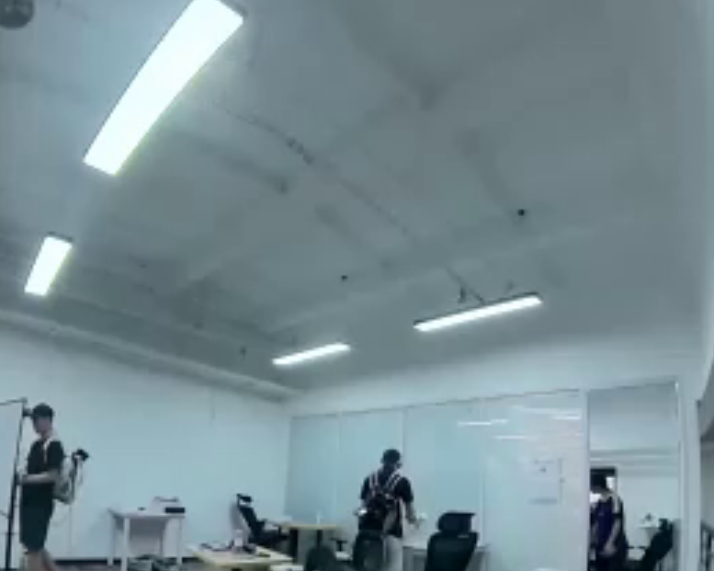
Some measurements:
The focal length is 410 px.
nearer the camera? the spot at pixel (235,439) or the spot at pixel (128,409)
the spot at pixel (128,409)
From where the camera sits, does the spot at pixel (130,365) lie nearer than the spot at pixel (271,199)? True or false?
false
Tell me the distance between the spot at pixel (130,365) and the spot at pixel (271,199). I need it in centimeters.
approximately 307 centimeters
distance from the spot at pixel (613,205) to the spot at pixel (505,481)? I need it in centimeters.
approximately 297 centimeters
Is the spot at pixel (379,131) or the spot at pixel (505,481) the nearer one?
the spot at pixel (379,131)
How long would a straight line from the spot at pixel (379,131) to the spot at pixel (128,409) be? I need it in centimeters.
approximately 444 centimeters
